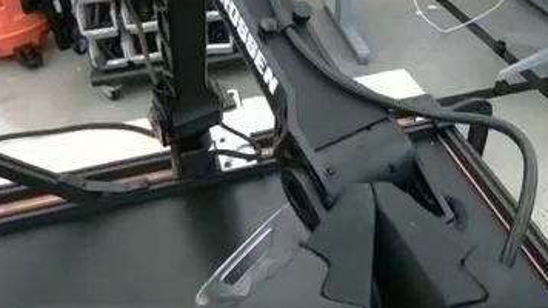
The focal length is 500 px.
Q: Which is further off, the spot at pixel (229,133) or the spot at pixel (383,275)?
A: The spot at pixel (229,133).
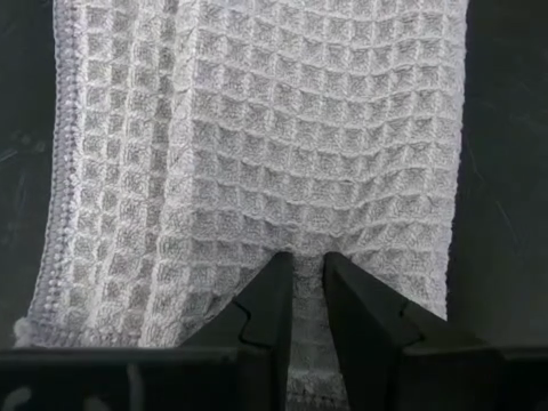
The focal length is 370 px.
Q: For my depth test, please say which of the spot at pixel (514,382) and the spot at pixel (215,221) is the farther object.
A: The spot at pixel (215,221).
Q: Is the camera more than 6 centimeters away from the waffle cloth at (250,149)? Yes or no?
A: Yes.
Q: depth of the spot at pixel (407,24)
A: Approximately 9.8 centimeters.
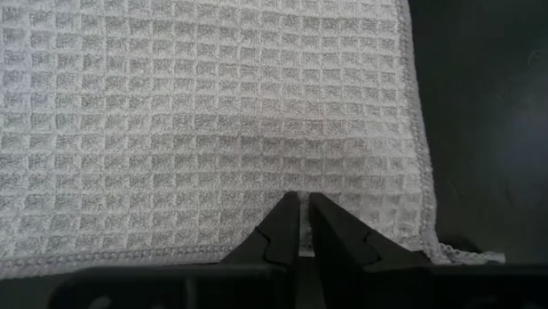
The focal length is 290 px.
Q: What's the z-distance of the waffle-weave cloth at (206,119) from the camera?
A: Approximately 10.9 centimeters.
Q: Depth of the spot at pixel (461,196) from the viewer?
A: Approximately 12.5 centimeters.
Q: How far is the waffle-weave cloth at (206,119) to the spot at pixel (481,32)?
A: Approximately 13.0 centimeters.
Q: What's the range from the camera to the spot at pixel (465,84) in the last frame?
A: Approximately 12.8 centimeters.
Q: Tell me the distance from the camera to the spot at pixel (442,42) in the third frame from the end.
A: Approximately 242.2 centimeters.
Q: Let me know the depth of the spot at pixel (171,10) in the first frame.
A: Approximately 46.4 centimeters.
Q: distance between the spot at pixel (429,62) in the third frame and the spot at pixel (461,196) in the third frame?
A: Approximately 6.1 centimeters.
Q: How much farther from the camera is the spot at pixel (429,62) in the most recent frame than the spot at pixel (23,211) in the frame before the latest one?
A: 2.6 centimeters.
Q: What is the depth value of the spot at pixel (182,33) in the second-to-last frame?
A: Approximately 9.5 centimeters.
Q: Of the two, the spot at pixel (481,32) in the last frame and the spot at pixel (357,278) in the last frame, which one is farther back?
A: The spot at pixel (481,32) in the last frame.
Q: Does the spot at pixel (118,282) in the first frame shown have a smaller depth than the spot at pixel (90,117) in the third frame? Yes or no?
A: No.
